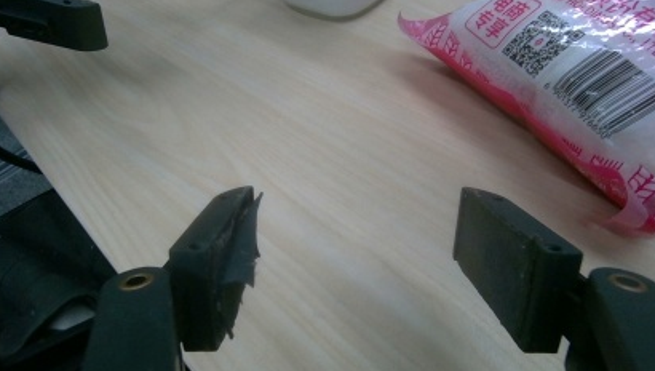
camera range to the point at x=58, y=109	9 inches
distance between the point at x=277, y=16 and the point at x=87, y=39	5 inches
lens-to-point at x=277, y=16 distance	10 inches
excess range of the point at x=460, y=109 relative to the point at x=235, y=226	4 inches
